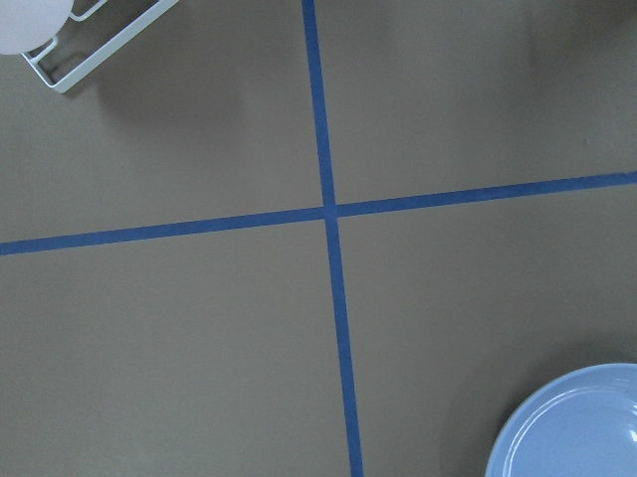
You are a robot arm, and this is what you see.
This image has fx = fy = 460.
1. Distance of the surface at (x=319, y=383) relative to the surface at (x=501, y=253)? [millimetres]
~170 mm
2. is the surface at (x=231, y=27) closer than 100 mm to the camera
no
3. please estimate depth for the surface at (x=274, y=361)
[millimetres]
~351 mm
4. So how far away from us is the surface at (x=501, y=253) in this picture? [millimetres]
~355 mm
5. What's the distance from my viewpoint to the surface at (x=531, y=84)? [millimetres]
~359 mm
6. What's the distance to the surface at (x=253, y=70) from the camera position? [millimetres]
~357 mm
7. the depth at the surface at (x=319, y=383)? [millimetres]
~351 mm
